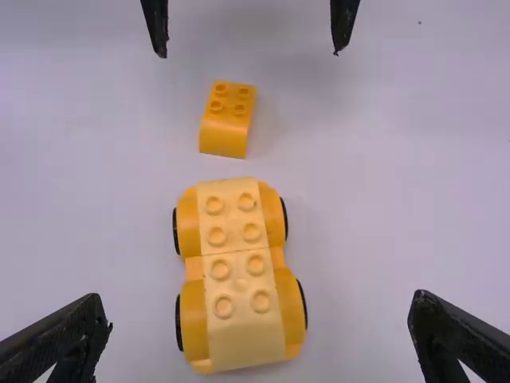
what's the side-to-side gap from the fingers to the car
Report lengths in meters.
left 0.008 m
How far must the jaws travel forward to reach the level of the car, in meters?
0.041 m
